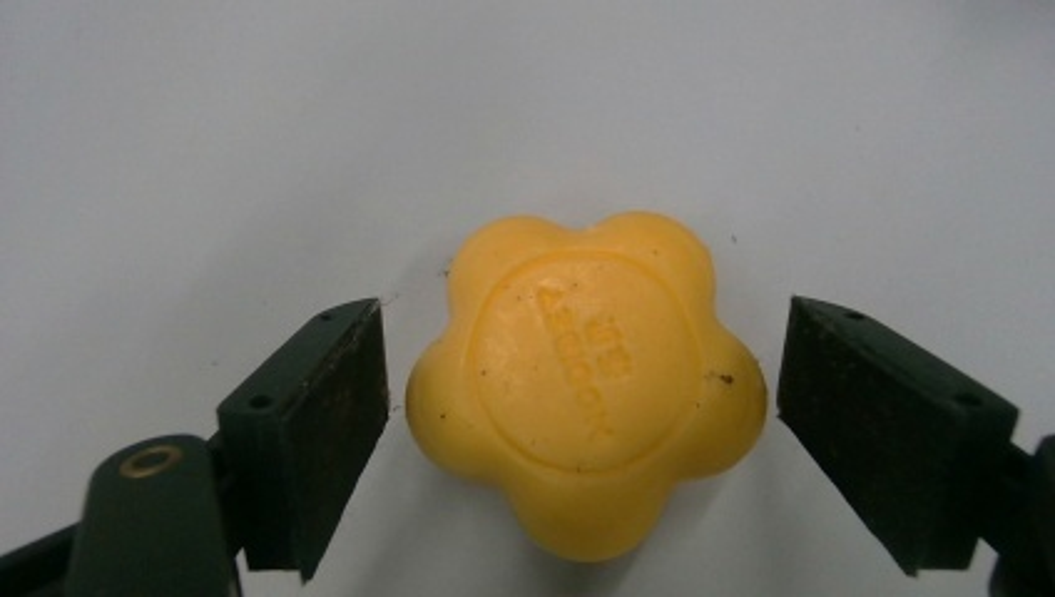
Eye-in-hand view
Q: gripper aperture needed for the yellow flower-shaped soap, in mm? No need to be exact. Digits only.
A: 61
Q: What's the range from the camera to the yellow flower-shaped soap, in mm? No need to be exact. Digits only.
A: 91
